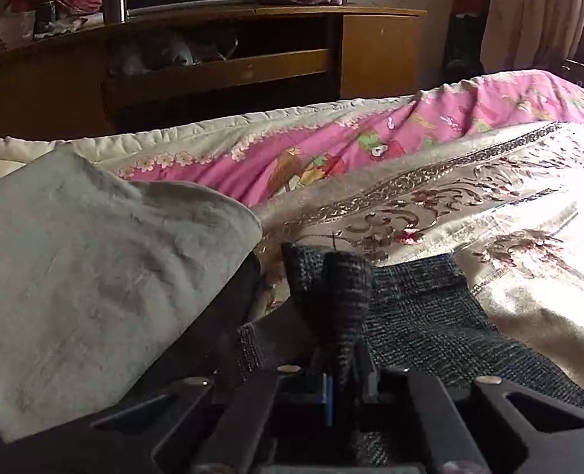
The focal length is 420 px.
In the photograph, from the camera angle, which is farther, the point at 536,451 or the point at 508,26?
the point at 508,26

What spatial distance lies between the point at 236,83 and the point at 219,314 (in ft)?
2.847

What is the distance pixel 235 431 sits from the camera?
7.0cm

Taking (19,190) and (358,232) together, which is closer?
(19,190)

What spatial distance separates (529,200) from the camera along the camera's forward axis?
0.410m

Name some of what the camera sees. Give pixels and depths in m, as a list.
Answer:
- wooden cabinet (206, 60): 0.996 m
- pink quilt (344, 145): 0.536 m
- flowery cover (571, 231): 0.357 m
- grey folded blanket (59, 277): 0.228 m

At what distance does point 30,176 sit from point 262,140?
33.2cm

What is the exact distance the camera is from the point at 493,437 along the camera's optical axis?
0.219ft

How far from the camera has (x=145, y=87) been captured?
89.9 cm

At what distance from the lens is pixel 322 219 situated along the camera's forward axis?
38.7 cm

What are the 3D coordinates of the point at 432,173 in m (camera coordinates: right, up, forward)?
(0.161, 0.075, 0.465)

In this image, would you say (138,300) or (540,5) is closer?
(138,300)

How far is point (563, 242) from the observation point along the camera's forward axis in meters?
0.341

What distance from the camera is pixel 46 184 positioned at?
0.920 ft

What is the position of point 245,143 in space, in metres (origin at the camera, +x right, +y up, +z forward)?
(-0.062, 0.123, 0.546)

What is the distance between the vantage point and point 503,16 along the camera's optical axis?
1742 millimetres

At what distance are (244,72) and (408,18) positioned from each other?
609mm

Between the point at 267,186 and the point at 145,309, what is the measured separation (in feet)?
0.840
